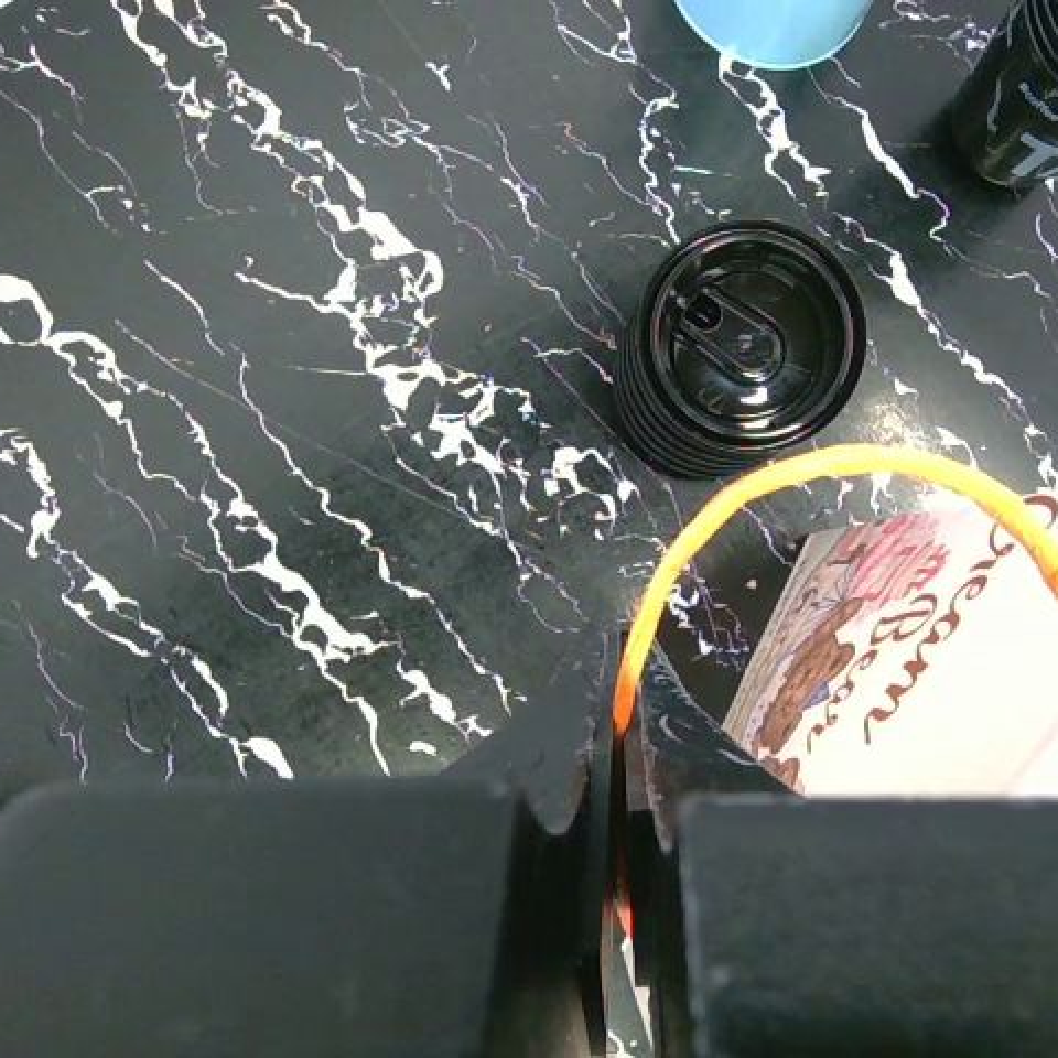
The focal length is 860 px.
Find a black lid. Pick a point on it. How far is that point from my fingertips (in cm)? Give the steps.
Where the fingertips would meet: at (626, 648), depth ≈ 14.9 cm
Black lid: at (746, 351), depth ≈ 34.6 cm
Forward = object depth − fingertip depth = 34.6 − 14.9 = 19.7 cm
Right of the fingertips ≈ 4.5 cm
Down from the fingertips ≈ -9.4 cm
Straight-line distance = √(forward² + right² + down²) = √(19.7² + 4.5² + (-9.4)²) = 22.3 cm
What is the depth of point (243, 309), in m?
0.384
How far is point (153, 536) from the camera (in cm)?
37.1
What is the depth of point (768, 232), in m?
0.332
